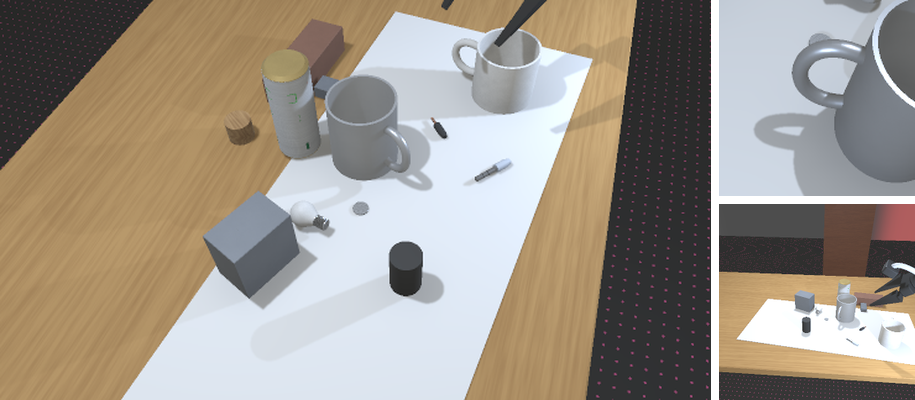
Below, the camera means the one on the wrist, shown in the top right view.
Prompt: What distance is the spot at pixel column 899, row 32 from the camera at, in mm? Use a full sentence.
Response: The estimated depth of the spot at pixel column 899, row 32 from the camera is 282 millimeters.

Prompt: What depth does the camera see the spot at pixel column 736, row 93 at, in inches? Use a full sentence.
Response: The estimated depth of the spot at pixel column 736, row 93 from the camera is 12 inches.

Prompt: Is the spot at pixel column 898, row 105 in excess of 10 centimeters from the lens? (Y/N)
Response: Y

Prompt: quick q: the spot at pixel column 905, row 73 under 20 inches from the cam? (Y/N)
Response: Y

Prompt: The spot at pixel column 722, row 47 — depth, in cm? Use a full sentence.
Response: In this image, the depth of the spot at pixel column 722, row 47 is roughly 33 centimeters.

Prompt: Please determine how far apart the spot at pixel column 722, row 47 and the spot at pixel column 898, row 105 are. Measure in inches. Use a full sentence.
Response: The spot at pixel column 722, row 47 and the spot at pixel column 898, row 105 sit about 6 inches from each other.

